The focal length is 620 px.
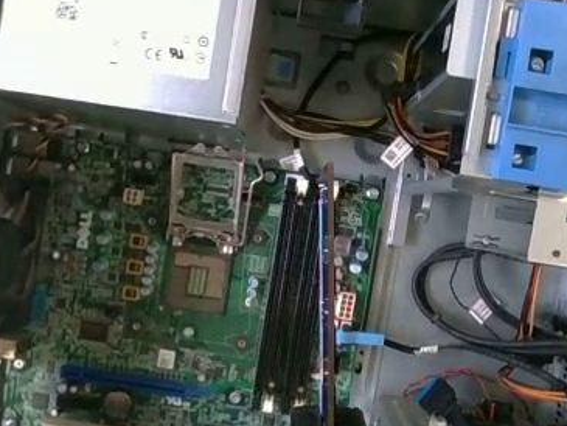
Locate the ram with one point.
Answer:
(326, 300)

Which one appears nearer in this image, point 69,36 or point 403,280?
point 69,36

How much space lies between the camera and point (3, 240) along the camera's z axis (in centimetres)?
33.5

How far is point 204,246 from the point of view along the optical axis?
42.8 centimetres

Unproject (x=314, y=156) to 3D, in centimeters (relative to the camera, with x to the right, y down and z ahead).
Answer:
(2.2, -4.0, 43.6)

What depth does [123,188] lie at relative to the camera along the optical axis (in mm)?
428

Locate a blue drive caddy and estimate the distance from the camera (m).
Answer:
[549, 90], 0.274 m

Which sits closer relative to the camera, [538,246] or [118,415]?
[538,246]

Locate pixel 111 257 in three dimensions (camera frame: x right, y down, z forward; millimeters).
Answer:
(-121, 31, 429)

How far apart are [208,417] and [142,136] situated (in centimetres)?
20.3

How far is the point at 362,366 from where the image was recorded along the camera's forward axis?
1.446 feet

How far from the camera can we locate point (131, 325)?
1.412ft

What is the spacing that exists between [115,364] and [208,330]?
0.233ft

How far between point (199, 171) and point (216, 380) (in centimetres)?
14.7

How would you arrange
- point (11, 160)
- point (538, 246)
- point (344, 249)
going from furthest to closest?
point (344, 249), point (11, 160), point (538, 246)

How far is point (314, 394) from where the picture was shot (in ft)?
1.389

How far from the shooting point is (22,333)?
0.424 m

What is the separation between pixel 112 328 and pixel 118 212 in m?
0.082

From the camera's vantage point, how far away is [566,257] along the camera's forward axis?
0.929ft
